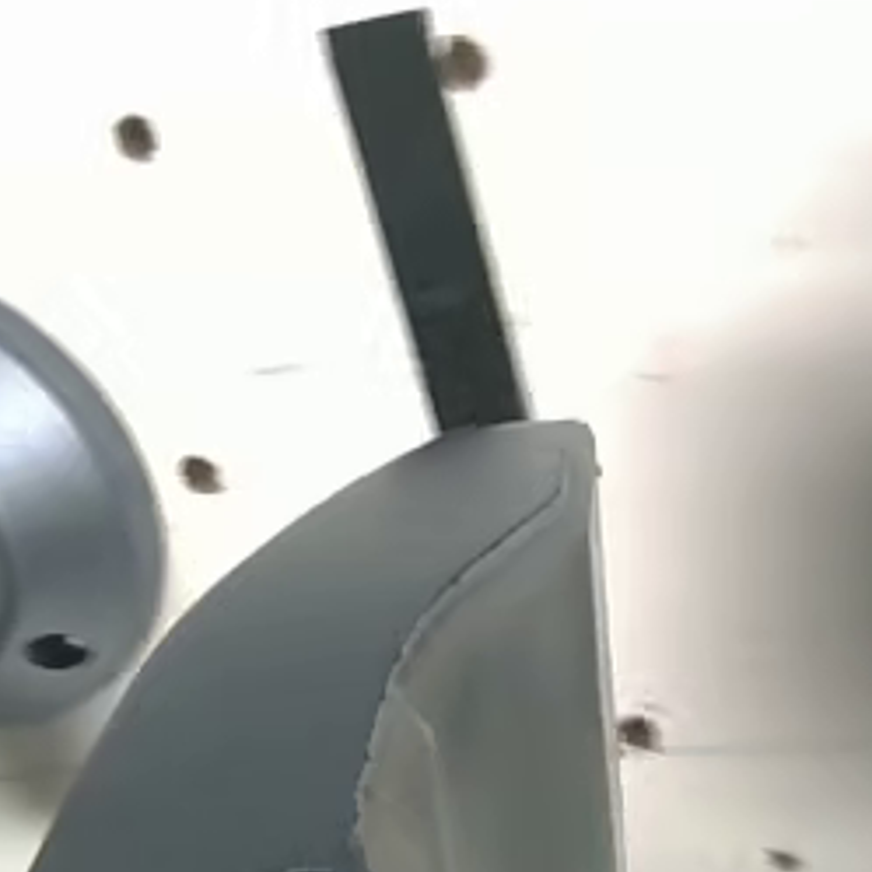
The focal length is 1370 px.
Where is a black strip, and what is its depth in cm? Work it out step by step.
Pixel: (432, 243)
Opposite edges: (382, 234), (474, 211)
Apparent size = √((474 - 382)² + (234 - 211)²) = 95 px
Physical size ≈ 1.7 cm
Distance = focal length · physical size / apparent size = 1370 · 1.7 / 95 = 24.5 cm
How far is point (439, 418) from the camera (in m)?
0.260
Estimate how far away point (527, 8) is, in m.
0.222
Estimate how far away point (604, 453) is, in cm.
25.6
